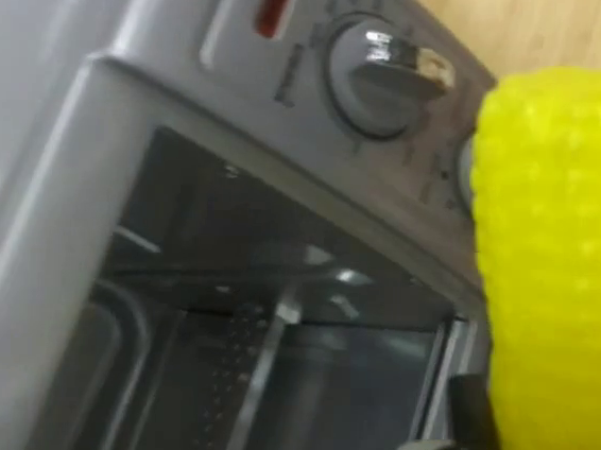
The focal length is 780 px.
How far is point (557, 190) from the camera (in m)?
0.111
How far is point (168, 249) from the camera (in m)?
0.340
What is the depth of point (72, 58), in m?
0.223
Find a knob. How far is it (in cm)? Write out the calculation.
Location: (388, 72)
Edges: (343, 31), (418, 113)
Size in pixels = √((418 - 343)² + (113 - 31)²) = 111 px
True size ≈ 3.7 cm
Depth = focal length × true size / size in pixels = 780 × 3.7 / 111 = 26.0 cm
